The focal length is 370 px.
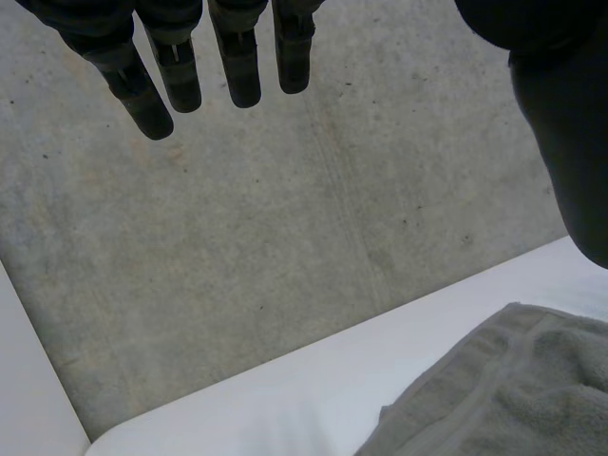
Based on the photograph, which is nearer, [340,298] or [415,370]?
[415,370]

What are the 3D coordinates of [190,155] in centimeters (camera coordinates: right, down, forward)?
(-19.5, -12.9, 63.3)

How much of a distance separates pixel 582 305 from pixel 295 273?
17.48 inches

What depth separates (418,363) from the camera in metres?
0.525

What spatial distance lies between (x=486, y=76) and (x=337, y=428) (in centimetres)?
67.0

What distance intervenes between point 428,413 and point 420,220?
0.387m

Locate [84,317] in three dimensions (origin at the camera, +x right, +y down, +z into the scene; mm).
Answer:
(-377, 148, 631)

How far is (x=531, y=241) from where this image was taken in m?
0.758

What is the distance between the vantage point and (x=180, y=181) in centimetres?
63.5

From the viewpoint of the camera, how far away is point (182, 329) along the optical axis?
2.165ft

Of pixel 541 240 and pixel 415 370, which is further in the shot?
pixel 541 240

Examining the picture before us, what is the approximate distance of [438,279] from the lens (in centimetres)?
73.2

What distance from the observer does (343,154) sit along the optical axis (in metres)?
0.677

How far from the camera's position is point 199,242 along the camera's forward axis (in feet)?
2.132

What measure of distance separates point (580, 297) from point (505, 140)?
1.083 feet

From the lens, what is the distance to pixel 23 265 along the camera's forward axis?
607mm

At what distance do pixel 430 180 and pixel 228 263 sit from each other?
408mm

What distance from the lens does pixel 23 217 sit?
1.969 feet

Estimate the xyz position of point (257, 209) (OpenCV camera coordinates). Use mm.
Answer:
(-83, -38, 661)

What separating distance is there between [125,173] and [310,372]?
448 mm
